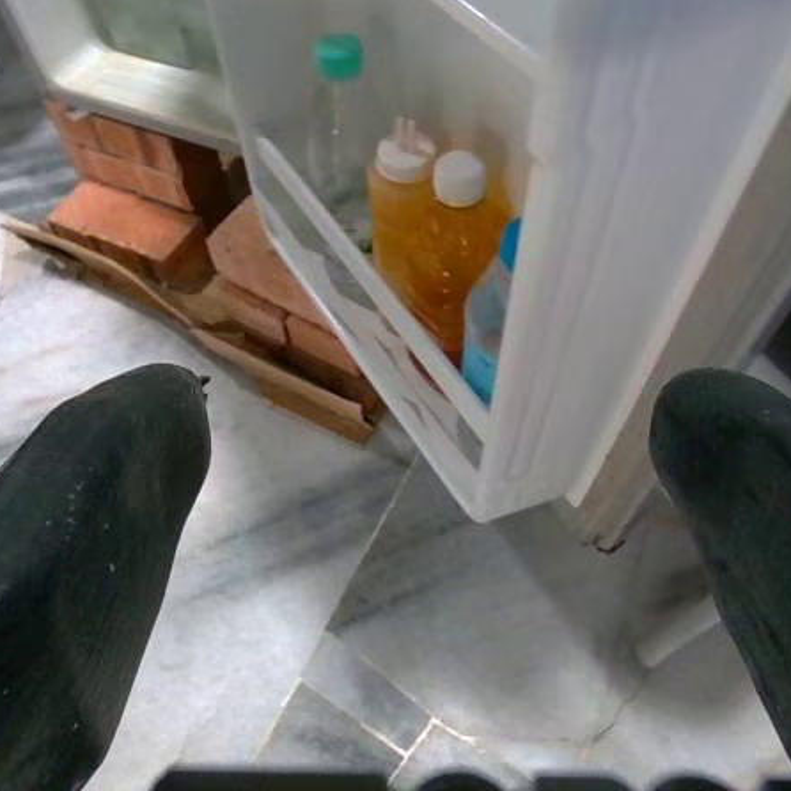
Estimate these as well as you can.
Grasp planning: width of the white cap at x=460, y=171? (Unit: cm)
Approx. 3.0 centimetres.
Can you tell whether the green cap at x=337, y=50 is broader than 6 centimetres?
No.
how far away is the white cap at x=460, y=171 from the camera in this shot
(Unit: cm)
Approx. 40.5 centimetres.
